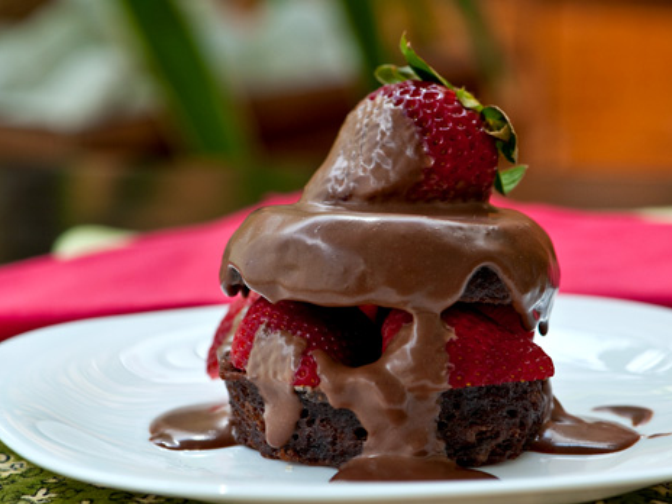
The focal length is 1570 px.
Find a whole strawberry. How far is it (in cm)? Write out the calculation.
Pixel: (419, 144)
Endpoints: (329, 155), (514, 132)
Size in the image = sqrt((514 - 329)**2 + (155 - 132)**2) = 186 px
True size ~ 4.4 cm
Distance = focal length * true size / size in the image = 1570 * 4.4 / 186 = 37.1 cm
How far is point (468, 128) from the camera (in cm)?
36.8
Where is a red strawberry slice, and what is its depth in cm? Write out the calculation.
Pixel: (483, 348)
Endpoints: (387, 319), (553, 368)
Size in the image = sqrt((553 - 387)**2 + (368 - 319)**2) = 173 px
True size ~ 3.9 cm
Distance = focal length * true size / size in the image = 1570 * 3.9 / 173 = 35.4 cm
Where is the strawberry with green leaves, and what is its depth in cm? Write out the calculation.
Pixel: (451, 133)
Endpoints: (400, 41), (501, 193)
Size in the image = sqrt((501 - 400)**2 + (193 - 41)**2) = 182 px
True size ~ 4.3 cm
Distance = focal length * true size / size in the image = 1570 * 4.3 / 182 = 37.1 cm
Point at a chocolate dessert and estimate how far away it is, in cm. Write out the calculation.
Pixel: (391, 299)
Endpoints: (348, 477), (448, 86)
Size in the image = sqrt((448 - 348)**2 + (477 - 86)**2) = 404 px
True size ~ 9.1 cm
Distance = focal length * true size / size in the image = 1570 * 9.1 / 404 = 35.4 cm
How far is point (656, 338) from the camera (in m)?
0.43
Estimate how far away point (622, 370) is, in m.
0.42
